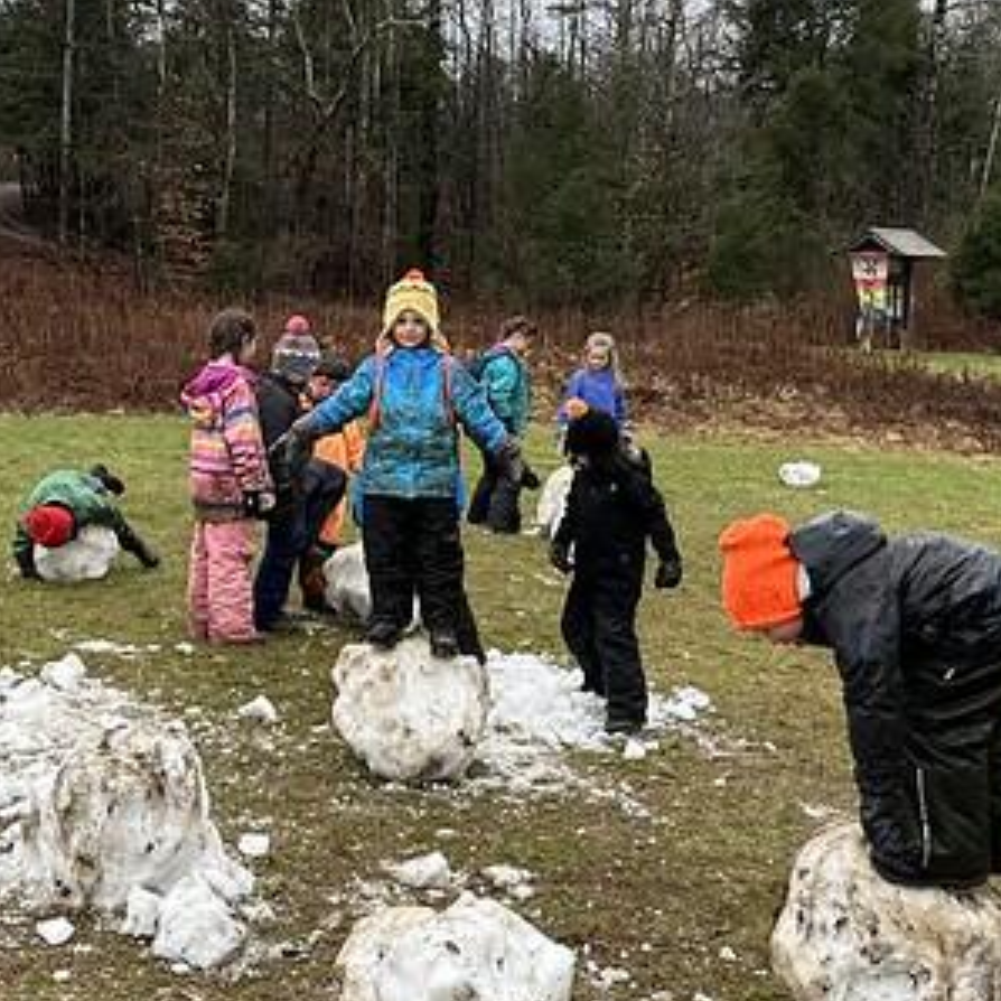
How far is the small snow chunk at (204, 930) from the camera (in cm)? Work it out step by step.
Edge pixels: (151, 937), (247, 936)
Real size ~ 28.3 cm
Apparent size = sqrt((247 - 151)**2 + (937 - 936)**2) = 96 px
Focal length ~ 1570 px
Distance from the camera = focal length * real size / apparent size = 1570 * 28.3 / 96 = 462.8 cm
